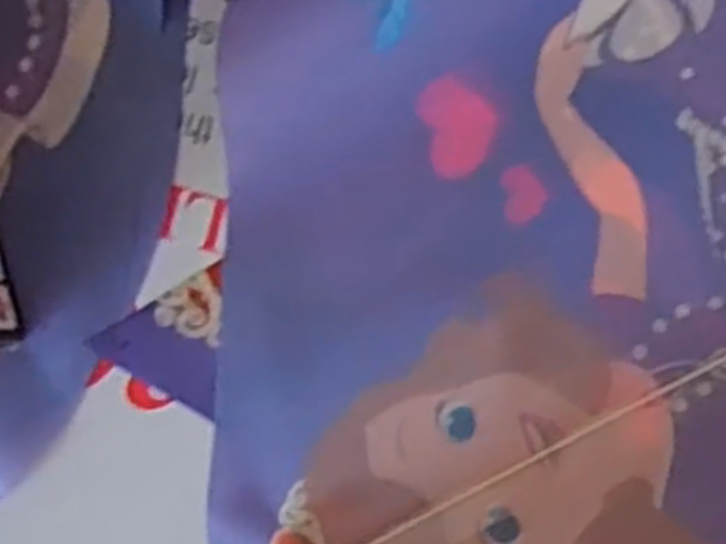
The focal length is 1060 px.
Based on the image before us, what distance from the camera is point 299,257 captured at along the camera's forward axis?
1.417ft

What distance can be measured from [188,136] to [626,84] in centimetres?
17.9

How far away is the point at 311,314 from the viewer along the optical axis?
0.429 metres

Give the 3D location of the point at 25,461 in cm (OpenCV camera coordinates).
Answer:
(-14.0, 8.1, 46.9)

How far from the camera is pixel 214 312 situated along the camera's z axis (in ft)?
1.465

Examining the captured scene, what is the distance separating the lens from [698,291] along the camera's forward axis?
379mm

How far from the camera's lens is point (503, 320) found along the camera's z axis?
0.407m

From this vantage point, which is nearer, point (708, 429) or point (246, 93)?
point (708, 429)

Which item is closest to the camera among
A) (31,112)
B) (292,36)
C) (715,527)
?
(715,527)

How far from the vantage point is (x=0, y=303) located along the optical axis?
460 mm

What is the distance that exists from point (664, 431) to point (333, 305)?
0.454 ft

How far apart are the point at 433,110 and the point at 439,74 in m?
0.014

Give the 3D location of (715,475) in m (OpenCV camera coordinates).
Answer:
(0.130, 0.075, 0.376)

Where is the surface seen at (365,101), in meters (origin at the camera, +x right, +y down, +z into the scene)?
(0.002, -0.065, 0.419)

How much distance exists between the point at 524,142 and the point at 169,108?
147 mm

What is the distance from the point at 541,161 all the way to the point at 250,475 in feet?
0.557

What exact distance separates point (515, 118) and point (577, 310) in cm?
7.8

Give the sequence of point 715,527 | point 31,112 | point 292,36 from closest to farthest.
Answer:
point 715,527
point 292,36
point 31,112

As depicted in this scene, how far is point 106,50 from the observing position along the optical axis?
46.3 centimetres

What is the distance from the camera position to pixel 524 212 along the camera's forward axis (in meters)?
0.407

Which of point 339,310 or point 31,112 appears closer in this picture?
point 339,310

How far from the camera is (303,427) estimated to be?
1.401ft
